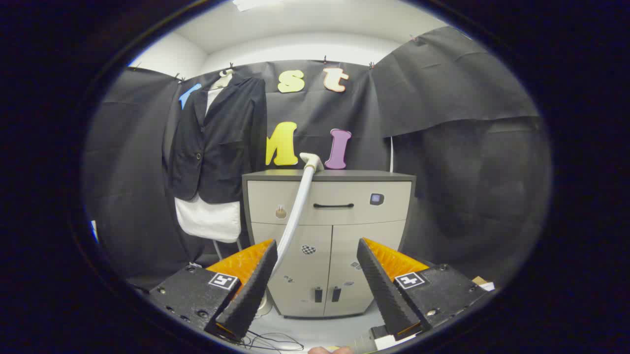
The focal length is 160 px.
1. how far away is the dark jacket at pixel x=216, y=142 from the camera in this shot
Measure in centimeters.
Approximately 49.5 cm.
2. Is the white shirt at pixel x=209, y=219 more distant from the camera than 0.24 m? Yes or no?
Yes.
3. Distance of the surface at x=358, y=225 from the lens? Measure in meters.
Approximately 0.474 m.
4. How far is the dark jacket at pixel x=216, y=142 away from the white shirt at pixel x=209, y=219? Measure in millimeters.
Approximately 336 mm.
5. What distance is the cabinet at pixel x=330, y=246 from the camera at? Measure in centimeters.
Approximately 47.7 cm.
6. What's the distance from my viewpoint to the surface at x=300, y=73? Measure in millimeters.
Approximately 1029 mm.
